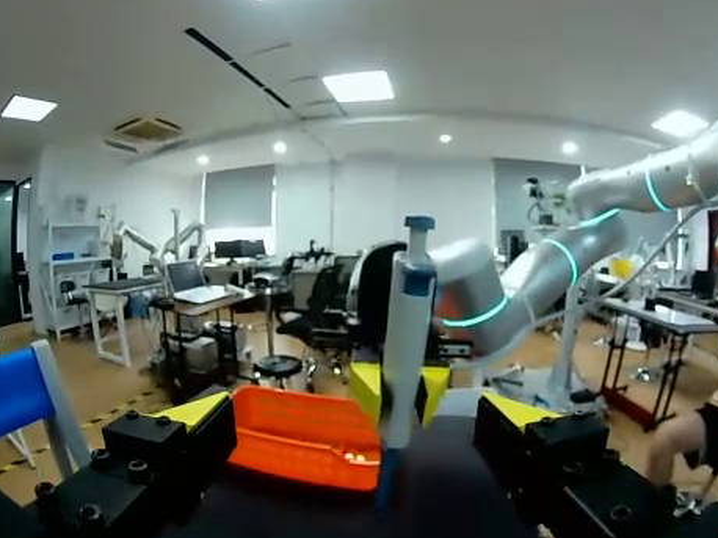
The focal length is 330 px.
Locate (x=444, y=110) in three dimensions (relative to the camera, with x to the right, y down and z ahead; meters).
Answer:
(0.972, -1.798, 3.389)

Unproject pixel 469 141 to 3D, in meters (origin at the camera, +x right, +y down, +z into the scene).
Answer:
(1.540, -1.771, 4.224)

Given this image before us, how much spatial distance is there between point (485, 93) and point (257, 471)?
3480 mm

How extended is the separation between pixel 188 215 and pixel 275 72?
4188 millimetres

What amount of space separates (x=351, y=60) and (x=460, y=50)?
2.904ft

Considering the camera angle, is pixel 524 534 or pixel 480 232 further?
pixel 480 232

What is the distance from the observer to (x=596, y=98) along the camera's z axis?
2.325 meters

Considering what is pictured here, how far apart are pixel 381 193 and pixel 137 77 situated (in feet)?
12.812

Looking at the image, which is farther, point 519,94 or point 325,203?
point 325,203

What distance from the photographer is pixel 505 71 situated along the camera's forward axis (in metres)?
2.309

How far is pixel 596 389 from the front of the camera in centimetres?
210.6

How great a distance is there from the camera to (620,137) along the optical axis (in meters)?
2.943

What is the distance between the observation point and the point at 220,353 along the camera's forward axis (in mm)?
2575

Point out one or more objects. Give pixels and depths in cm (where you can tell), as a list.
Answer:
- pipette (403,339): 18.3 cm
- orange tray (308,436)

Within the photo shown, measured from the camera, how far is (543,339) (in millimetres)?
3516

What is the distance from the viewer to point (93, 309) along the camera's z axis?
2.522 meters

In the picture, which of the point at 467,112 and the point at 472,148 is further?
the point at 472,148

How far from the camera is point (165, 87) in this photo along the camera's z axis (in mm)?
2375
